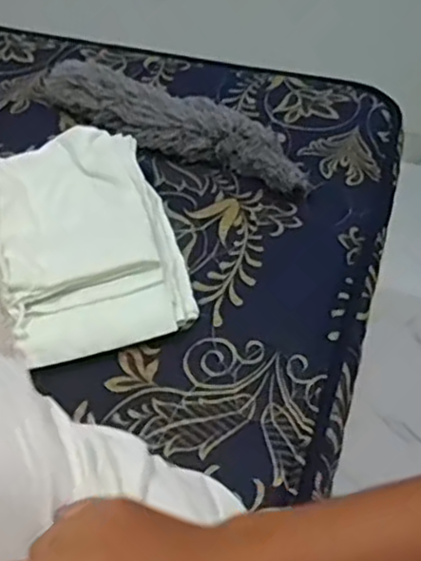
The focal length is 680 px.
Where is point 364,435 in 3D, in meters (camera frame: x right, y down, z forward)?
(0.284, 0.285, 1.249)

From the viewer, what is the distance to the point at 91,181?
0.799 meters

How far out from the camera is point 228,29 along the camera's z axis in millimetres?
1886

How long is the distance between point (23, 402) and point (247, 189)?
52.7cm

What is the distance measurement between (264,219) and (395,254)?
2.565 ft

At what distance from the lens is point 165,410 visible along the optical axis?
0.642 m

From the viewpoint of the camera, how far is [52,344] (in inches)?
26.80

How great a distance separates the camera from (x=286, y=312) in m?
0.726

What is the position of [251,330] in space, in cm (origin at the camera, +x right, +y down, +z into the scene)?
(4.2, 5.1, 70.0)

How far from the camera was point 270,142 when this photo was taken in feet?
2.804

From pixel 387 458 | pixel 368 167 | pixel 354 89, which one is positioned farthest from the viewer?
pixel 387 458

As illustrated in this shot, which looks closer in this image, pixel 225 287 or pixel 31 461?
pixel 31 461

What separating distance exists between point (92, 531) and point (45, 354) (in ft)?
1.102

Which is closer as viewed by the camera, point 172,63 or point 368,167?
point 368,167

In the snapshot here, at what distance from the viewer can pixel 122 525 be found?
1.206ft

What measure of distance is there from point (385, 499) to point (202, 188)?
1.743 ft

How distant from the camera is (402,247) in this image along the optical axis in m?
1.544

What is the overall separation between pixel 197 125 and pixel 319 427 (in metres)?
0.418

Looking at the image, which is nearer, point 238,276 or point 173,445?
point 173,445

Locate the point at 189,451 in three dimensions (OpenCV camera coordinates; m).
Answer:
(-0.018, 0.152, 0.606)

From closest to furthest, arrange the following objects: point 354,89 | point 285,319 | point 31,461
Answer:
point 31,461 → point 285,319 → point 354,89

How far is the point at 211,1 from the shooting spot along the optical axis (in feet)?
5.974

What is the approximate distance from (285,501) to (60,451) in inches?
9.14
